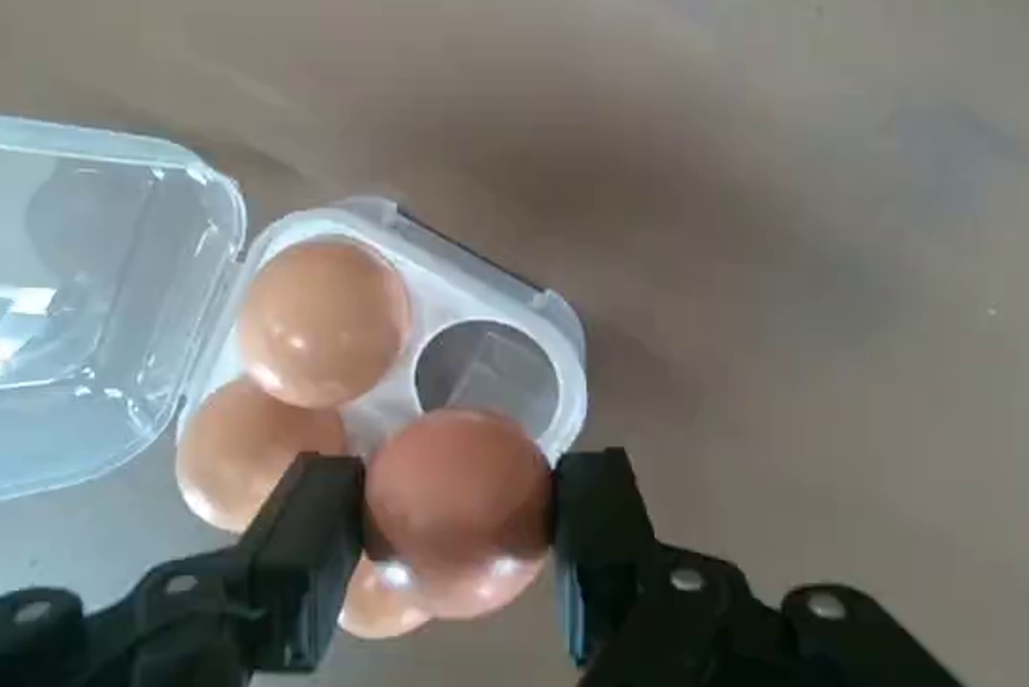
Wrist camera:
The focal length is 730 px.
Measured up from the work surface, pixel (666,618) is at 139 mm.
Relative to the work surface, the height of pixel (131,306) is 35 mm.
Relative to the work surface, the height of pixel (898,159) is 0 mm.
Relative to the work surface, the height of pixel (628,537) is 121 mm.
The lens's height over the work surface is 214 mm.
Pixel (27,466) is 62 mm above the work surface.
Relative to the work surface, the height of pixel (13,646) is 156 mm.
